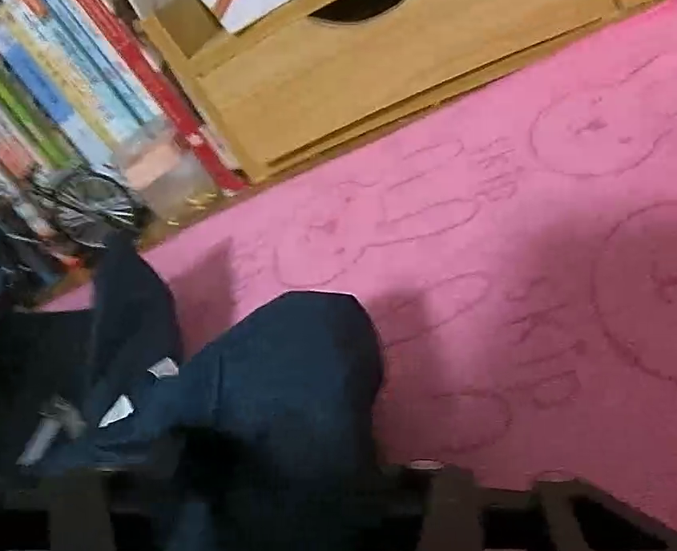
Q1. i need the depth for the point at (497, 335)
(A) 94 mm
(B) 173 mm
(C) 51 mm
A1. B

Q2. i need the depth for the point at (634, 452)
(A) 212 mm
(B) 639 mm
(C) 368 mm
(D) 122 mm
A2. D

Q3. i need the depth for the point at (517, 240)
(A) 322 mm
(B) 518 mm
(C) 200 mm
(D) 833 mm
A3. C

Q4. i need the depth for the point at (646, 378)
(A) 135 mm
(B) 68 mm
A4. A

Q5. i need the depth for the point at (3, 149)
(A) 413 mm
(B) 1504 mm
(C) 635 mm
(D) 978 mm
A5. A

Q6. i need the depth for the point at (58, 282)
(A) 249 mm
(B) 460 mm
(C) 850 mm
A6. B

